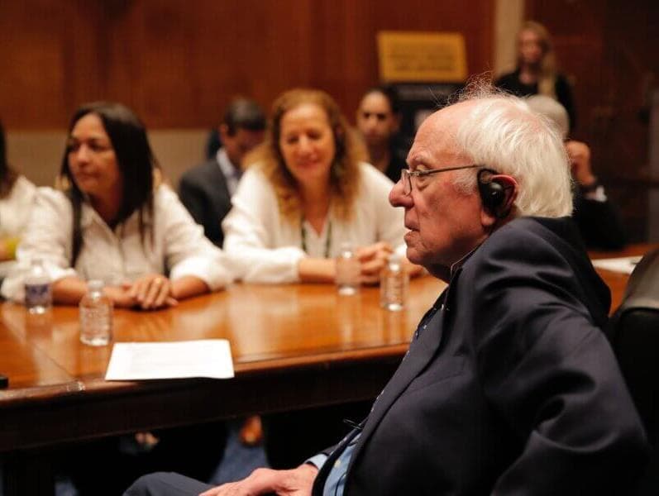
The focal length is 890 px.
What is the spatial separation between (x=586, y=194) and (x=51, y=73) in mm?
3526

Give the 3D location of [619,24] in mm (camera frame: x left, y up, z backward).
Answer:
(-2304, 1776, -7082)

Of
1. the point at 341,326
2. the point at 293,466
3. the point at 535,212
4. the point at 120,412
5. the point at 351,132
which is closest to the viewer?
the point at 535,212

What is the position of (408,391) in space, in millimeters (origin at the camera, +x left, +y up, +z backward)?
(-110, -198, -1233)

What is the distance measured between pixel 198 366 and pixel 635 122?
20.0 feet

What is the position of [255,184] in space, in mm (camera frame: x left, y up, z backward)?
(259, 223, -3145)

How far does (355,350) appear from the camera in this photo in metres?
2.02

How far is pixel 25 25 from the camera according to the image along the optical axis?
5367 millimetres

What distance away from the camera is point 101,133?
2.71 meters

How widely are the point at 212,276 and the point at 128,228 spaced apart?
14.2 inches

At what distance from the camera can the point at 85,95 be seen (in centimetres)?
554

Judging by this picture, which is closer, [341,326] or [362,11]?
[341,326]

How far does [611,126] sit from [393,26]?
2012 mm

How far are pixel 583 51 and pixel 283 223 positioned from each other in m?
4.67

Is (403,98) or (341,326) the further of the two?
(403,98)

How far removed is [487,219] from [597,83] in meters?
6.12

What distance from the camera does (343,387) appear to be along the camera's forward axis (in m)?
2.02

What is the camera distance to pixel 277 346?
2049mm

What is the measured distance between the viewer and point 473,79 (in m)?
1.68

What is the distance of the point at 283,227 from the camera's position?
10.2 ft

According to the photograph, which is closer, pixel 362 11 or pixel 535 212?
pixel 535 212

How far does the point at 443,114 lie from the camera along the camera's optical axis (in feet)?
4.59

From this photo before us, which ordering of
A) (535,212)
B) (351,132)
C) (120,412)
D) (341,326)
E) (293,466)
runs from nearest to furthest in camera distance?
(535,212) → (120,412) → (341,326) → (293,466) → (351,132)
